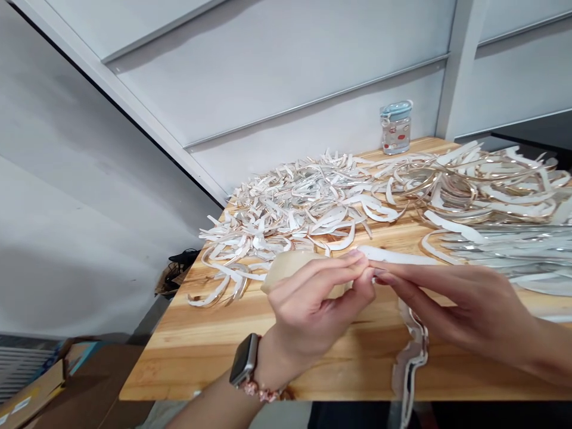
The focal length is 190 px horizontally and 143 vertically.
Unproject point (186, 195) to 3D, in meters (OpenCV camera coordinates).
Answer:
(-0.645, -0.170, 1.249)

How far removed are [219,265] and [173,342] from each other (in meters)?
0.165

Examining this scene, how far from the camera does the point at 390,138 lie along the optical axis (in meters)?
0.580

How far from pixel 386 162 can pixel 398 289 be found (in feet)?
1.845

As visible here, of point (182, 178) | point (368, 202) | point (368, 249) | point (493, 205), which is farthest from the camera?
point (182, 178)

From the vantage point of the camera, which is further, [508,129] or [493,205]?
[508,129]

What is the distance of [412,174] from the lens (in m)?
0.427

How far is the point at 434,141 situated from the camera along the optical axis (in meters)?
0.619

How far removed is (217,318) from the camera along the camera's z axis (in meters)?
0.320

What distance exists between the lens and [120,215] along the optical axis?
1185 millimetres

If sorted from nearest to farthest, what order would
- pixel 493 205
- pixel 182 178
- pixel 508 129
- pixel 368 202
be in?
pixel 493 205, pixel 368 202, pixel 508 129, pixel 182 178

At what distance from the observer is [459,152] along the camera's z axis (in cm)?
32.6

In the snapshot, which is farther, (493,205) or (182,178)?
(182,178)

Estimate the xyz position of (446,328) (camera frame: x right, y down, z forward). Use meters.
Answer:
(0.106, 0.101, 0.119)

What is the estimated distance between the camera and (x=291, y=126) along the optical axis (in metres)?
0.668

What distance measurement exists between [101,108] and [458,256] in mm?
1534

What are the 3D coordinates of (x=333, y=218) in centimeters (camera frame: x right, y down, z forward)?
(10.9, 1.2, 42.1)

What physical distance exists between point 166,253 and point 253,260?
1259 mm

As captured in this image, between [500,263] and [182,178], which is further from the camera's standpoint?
[182,178]

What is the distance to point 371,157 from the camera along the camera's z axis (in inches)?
25.49

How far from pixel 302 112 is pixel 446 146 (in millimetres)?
479

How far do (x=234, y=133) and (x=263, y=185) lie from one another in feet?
0.942

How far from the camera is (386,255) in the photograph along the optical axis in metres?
0.213
